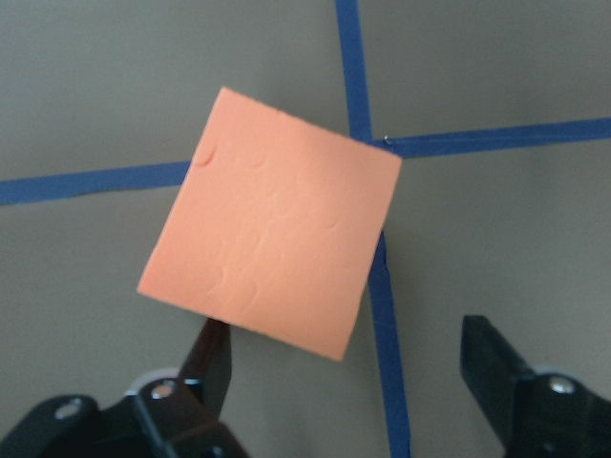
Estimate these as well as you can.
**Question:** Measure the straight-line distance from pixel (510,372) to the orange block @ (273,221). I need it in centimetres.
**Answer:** My estimate is 7.6 cm.

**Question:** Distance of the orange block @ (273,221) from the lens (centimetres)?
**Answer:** Roughly 13.4 cm.

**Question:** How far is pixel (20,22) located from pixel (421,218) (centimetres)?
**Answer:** Around 19.8 cm.

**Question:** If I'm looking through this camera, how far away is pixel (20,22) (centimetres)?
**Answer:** Its depth is about 19.3 cm.

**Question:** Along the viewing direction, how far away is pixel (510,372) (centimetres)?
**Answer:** Approximately 11.3 cm.

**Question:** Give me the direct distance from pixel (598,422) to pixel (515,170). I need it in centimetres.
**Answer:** approx 14.3 cm

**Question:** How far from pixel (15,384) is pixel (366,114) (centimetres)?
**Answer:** I get 18.4 cm.

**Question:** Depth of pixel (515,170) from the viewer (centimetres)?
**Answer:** Looks like 21.3 cm.

